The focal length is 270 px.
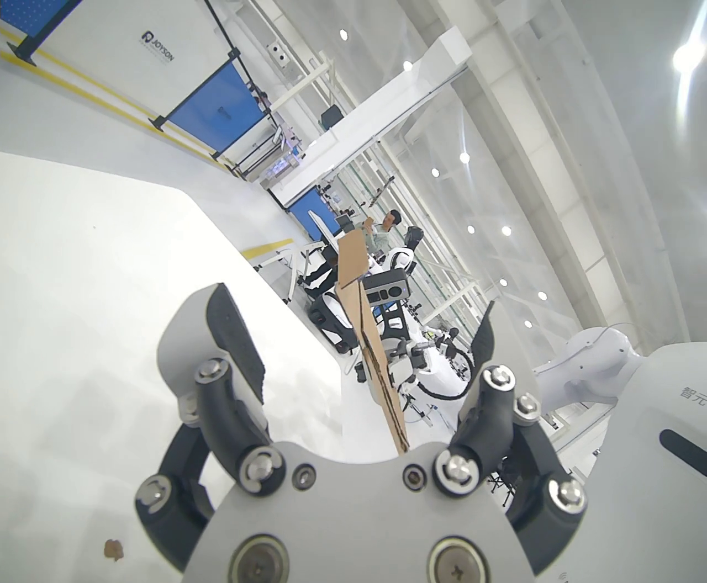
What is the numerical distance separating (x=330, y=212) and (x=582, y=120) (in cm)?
395.3

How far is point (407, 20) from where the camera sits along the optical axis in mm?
3401

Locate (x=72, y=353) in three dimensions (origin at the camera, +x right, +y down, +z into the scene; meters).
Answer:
(-0.230, 0.050, 0.197)

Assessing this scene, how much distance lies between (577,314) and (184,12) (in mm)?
6687

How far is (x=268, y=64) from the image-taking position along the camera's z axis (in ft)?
14.349

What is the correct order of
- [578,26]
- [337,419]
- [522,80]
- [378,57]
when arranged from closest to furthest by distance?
[337,419] → [578,26] → [522,80] → [378,57]

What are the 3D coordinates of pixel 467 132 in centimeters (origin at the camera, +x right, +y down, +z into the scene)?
(169.2, -251.7, 410.1)

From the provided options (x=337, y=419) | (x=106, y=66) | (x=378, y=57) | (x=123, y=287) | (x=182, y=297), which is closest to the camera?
(x=123, y=287)

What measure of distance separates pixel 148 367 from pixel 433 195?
239.43 inches

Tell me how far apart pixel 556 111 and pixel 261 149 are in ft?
13.628

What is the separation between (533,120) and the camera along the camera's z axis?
3.144 metres

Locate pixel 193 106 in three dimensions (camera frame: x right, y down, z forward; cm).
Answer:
(-181.7, -199.5, 273.0)

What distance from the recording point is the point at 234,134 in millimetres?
3555

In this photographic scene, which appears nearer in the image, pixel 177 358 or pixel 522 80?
pixel 177 358

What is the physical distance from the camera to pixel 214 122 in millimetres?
3131

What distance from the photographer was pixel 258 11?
4086 mm

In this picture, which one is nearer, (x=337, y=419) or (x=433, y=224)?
(x=337, y=419)

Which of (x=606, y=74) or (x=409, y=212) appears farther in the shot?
(x=409, y=212)

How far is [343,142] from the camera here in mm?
4279

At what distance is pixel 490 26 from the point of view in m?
2.766

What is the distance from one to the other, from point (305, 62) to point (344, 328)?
490.8 centimetres

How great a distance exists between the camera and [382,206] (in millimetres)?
5869

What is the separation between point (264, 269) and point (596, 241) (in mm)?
4571
